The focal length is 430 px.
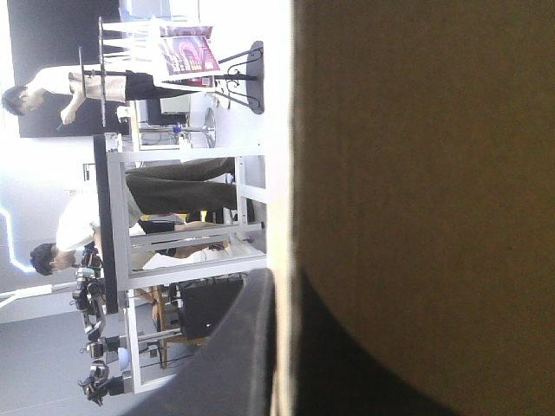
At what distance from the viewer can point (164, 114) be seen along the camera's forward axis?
5.198 meters

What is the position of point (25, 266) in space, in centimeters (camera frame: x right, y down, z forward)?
(-241.2, 77.8, 421.0)

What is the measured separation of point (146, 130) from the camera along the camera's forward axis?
514.1 cm

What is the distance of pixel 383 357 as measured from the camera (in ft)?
0.296

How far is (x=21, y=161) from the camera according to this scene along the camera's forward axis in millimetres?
4027

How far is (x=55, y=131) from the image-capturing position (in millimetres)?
3857

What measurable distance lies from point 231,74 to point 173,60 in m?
0.644

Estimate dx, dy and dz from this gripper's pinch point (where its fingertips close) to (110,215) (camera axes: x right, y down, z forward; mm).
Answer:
(-645, 82, 1576)

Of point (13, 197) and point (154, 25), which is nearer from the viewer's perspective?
point (154, 25)

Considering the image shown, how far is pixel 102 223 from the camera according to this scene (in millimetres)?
1693

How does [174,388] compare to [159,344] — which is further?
[159,344]

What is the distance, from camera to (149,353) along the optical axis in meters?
4.203

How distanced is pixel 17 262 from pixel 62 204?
0.694 m

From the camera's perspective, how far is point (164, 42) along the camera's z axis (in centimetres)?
273.4

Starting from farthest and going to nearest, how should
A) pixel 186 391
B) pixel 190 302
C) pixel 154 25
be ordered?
pixel 190 302, pixel 154 25, pixel 186 391

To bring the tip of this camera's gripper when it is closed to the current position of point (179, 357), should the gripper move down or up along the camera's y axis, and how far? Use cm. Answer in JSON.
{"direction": "down", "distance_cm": 164.3}

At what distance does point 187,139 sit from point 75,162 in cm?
142.4

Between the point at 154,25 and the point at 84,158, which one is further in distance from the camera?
the point at 84,158

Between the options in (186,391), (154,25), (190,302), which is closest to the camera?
(186,391)

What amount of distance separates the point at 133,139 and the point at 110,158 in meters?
2.924

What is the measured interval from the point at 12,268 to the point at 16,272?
55mm

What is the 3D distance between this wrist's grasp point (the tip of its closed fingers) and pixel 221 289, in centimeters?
385.9

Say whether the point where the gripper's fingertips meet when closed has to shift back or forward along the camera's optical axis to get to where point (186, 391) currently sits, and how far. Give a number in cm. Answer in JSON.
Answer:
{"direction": "back", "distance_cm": 5.5}

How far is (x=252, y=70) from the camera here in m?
3.250

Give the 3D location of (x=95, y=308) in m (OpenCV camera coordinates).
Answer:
(-0.937, 0.641, 2.276)

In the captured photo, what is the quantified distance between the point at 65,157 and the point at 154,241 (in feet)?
5.098

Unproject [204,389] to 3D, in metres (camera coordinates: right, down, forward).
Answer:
(-0.011, 0.031, 0.065)
